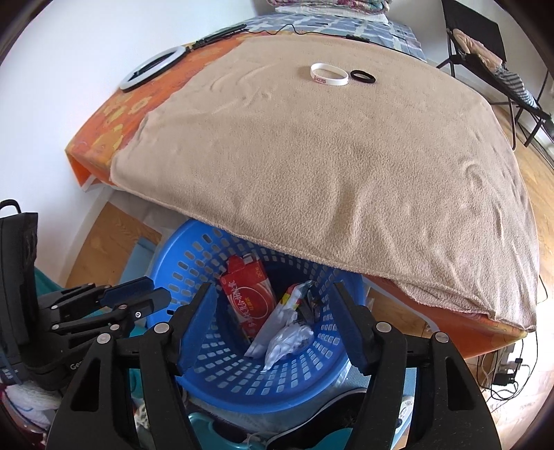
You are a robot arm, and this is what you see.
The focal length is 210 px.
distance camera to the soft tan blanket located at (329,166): 7.6 inches
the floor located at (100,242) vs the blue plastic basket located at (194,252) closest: The blue plastic basket
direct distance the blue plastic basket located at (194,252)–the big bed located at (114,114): 17.9 inches
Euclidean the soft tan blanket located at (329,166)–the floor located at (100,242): 31.7 inches
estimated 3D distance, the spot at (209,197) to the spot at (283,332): 9.5 inches
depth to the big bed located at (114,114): 14.9 inches
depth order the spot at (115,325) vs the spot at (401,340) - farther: The spot at (115,325)
